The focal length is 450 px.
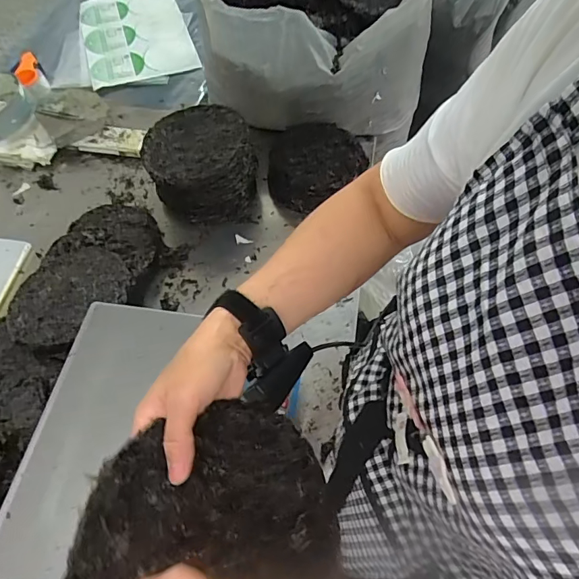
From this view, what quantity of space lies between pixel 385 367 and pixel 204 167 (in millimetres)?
549

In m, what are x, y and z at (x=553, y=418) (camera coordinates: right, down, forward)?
(0.120, 0.058, 0.206)

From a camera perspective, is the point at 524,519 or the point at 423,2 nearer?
the point at 524,519

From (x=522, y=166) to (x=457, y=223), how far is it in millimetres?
49

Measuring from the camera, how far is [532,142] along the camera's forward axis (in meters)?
0.24

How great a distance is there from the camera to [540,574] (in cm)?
22.3

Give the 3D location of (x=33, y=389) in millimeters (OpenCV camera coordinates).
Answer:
(-379, 147, 671)

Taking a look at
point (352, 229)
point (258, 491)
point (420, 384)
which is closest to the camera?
point (420, 384)

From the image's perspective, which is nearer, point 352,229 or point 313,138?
point 352,229

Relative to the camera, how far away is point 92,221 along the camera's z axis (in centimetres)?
95.5

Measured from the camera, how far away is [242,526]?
0.33m

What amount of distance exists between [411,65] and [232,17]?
422 millimetres

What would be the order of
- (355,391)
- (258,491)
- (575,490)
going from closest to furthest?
(575,490), (258,491), (355,391)

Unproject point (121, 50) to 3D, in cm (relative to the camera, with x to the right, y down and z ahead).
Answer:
(-58.3, -82.9, 157.2)

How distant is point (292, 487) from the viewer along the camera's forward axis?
1.184 feet

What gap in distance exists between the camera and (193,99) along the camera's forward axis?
4.649ft

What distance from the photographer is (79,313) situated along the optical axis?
0.75 m

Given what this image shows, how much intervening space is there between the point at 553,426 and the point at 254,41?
0.94 meters

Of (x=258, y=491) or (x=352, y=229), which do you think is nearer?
(x=258, y=491)

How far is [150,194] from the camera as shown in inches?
40.71

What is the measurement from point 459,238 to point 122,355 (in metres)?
0.48

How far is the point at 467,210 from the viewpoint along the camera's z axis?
0.904ft

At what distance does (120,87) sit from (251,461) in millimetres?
1400
